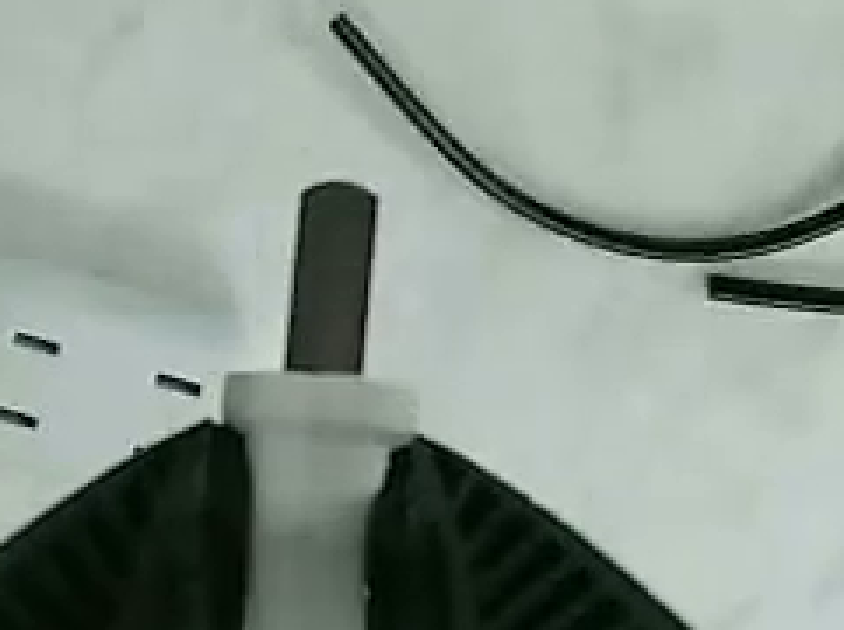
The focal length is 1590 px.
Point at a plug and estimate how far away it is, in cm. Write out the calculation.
Pixel: (36, 362)
Edge pixels: (25, 458), (67, 270)
Apparent span = √((67 − 25)² + (458 − 270)²) = 193 px
True span ≈ 3.1 cm
Depth = focal length × true span / apparent span = 1590 × 3.1 / 193 = 25.5 cm
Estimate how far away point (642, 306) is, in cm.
26.9
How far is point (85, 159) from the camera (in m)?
0.26
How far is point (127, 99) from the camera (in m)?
0.26
